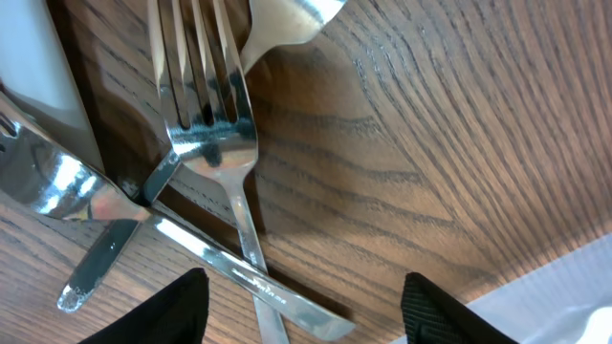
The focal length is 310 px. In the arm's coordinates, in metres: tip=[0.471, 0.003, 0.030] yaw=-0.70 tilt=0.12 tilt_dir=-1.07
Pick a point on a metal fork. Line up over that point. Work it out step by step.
Metal fork: at (215, 147)
Where the gripper would land: (295, 213)
Gap right in the image ≈ -0.026 m
Gap up in the image ≈ 0.036 m
Image right, in the arm's axes = (cos(yaw), sin(yaw)) = (cos(-0.70), sin(-0.70)) = (0.765, -0.644)
Image up, in the arm's axes = (-sin(yaw), cos(yaw)) = (0.644, 0.765)
Move = gap right × image right + gap up × image up = -0.026 × (0.765, -0.644) + 0.036 × (0.644, 0.765) = (0.003, 0.044) m
Goal = tip + move = (0.471, 0.003) + (0.003, 0.044) = (0.474, 0.047) m
Length of the move = √(0.003² + 0.044²) = 0.044 m
Lined up to begin with (within 0.02 m)? 0.044 ≥ 0.02, so no
